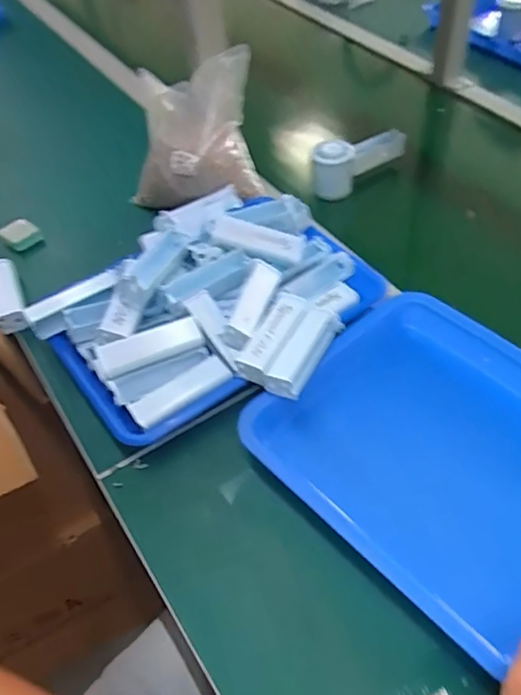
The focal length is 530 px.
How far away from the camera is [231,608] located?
426mm

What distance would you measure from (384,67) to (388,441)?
130.5cm

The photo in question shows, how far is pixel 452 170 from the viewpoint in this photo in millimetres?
1043

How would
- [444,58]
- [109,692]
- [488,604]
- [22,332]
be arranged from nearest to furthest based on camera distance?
[488,604], [109,692], [22,332], [444,58]

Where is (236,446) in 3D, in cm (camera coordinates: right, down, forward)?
(-2.0, 10.0, 50.7)

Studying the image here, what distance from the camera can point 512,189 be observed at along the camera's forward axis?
105.4 cm

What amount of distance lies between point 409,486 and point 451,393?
111 mm

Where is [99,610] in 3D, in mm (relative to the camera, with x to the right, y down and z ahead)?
(-298, 502, 970)

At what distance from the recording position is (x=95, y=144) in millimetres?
1137

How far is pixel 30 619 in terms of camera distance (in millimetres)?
878

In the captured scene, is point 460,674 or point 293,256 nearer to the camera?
point 460,674

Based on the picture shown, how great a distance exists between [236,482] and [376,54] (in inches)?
54.20

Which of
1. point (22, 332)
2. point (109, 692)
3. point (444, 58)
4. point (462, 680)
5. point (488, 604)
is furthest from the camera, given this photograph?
point (444, 58)

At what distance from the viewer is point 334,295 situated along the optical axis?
591 millimetres

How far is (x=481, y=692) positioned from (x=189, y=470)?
312 mm

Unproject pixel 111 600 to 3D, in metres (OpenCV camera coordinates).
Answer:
(-0.275, 0.484, 0.973)

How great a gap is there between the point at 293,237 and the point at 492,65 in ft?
2.099

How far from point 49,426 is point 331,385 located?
0.338m

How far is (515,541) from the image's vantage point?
489 millimetres

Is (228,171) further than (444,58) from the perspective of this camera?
No

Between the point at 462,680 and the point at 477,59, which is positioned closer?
the point at 462,680

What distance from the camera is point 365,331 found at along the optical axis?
1.790 feet

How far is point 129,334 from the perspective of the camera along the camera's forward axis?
1.817ft
